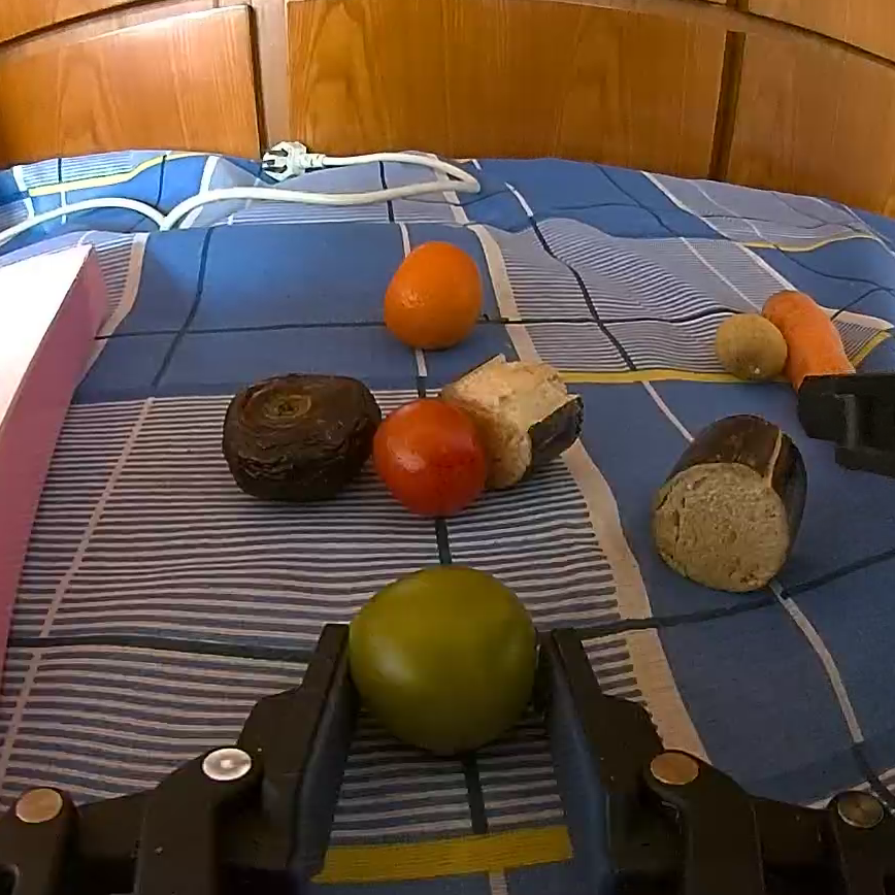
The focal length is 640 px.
<question>Depth to the green tomato at (442,648), please. Measure in meters.</question>
<answer>0.099</answer>
<question>width of the green tomato at (442,648), in meters?</question>
<answer>0.031</answer>
<question>how wide would u say the red tomato at (426,448) is
Measure in meters.</question>
<answer>0.025</answer>
<question>Tell me the distance between the camera and the red tomato at (426,448). Measure in meters.</question>
<answer>0.146</answer>
